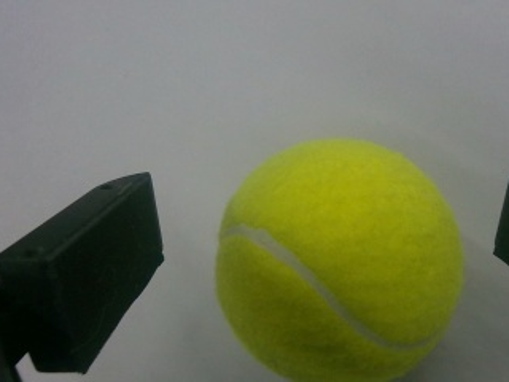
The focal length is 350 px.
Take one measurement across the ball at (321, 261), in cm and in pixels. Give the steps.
True size ≈ 5.9 cm
Opposite edges: (217, 261), (462, 261)
Size in pixels = 462 - 217 = 245 px
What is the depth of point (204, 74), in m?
0.17
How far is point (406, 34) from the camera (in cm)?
15.6
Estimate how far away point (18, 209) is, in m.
0.17
